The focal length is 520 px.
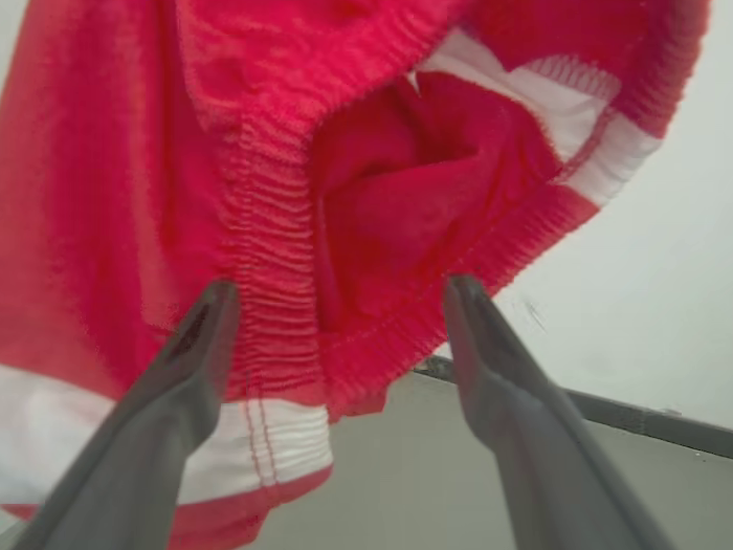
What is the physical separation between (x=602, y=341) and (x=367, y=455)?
1.271 ft

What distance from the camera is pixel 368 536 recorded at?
69.8cm

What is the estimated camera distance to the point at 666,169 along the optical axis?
647mm

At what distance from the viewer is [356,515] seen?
2.383 feet

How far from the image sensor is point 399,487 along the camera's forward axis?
76.9cm

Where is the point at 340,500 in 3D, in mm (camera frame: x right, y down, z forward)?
(-38, 325, 751)

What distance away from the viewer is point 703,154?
62.2cm

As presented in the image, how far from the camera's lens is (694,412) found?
0.745 m

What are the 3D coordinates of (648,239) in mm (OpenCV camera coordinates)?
(351, -44, 688)

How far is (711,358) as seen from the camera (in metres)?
0.705

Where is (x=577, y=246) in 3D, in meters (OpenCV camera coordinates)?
(0.282, -0.038, 0.735)

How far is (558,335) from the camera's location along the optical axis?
808 millimetres

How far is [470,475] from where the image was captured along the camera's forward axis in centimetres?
78.5
